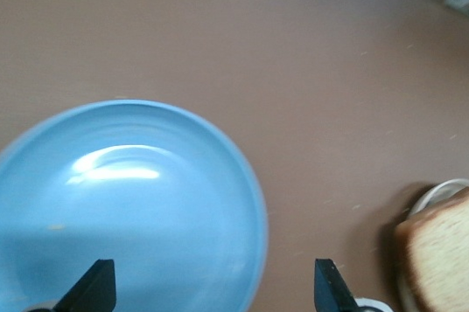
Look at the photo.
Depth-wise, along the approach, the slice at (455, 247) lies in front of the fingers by 19 cm.
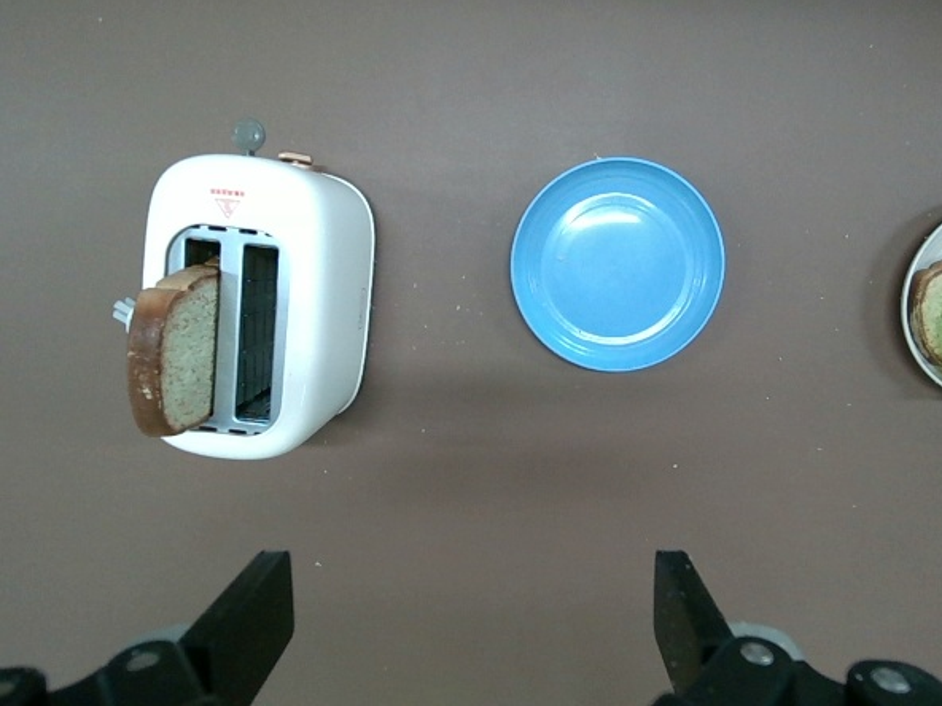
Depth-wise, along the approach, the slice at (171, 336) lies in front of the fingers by 22 cm.
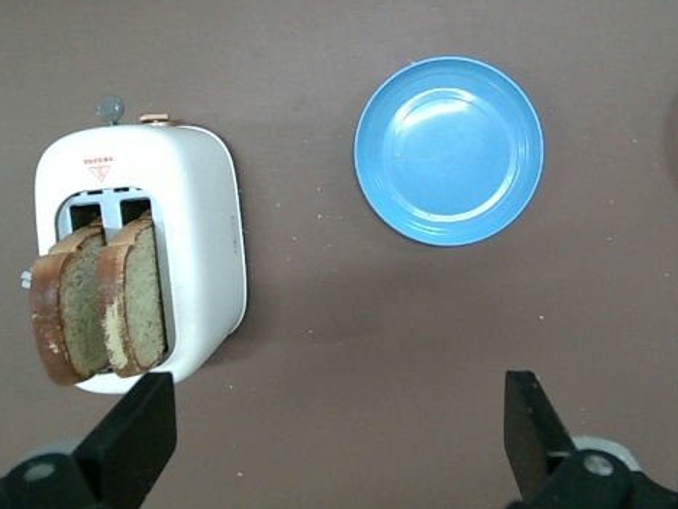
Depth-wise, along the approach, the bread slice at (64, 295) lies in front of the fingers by 22 cm.
